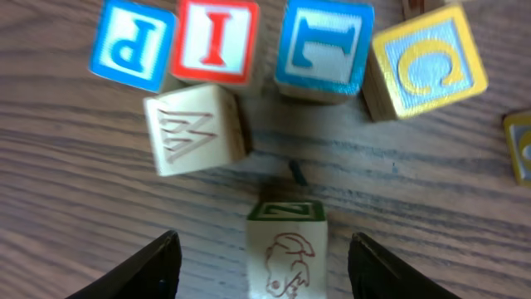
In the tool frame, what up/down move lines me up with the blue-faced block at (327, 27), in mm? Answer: Up 71mm.
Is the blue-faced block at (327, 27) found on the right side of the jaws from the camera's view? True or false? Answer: True.
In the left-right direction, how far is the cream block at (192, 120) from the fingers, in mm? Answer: Left 26mm.
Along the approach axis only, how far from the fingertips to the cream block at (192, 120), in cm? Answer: 2.1cm.
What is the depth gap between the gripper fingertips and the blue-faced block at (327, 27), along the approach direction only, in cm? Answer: 2.9cm.
